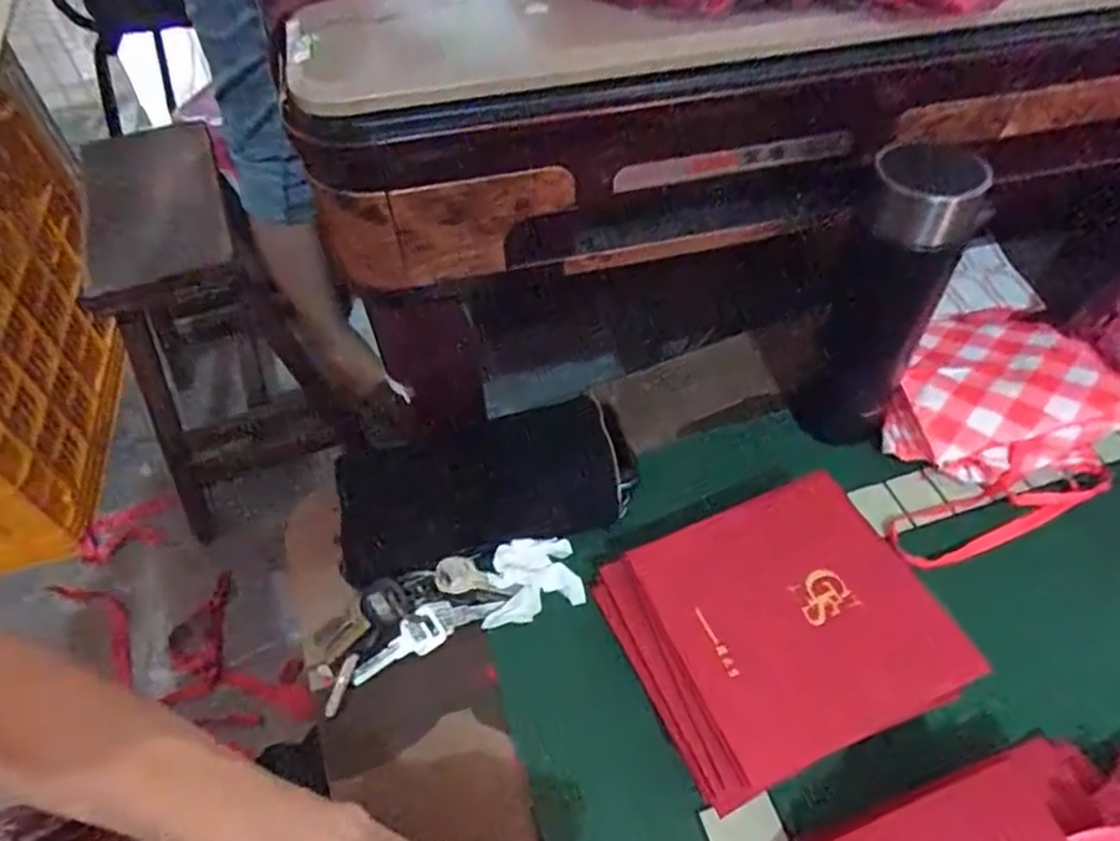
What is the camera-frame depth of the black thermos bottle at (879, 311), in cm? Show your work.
Opposite edges: (949, 145), (839, 444)
Real size across the view ~ 21.3 cm
Size in the image = sqrt((949 - 839)**2 + (444 - 145)**2) = 319 px
Focal length ~ 700 px
Depth = focal length * real size / size in the image = 700 * 21.3 / 319 = 46.7 cm
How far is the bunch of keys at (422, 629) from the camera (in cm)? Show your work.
Opposite edges: (312, 671), (573, 552)
Real size across the view ~ 18.1 cm
Size in the image = sqrt((573 - 312)**2 + (671 - 552)**2) = 287 px
Depth = focal length * real size / size in the image = 700 * 18.1 / 287 = 44.1 cm
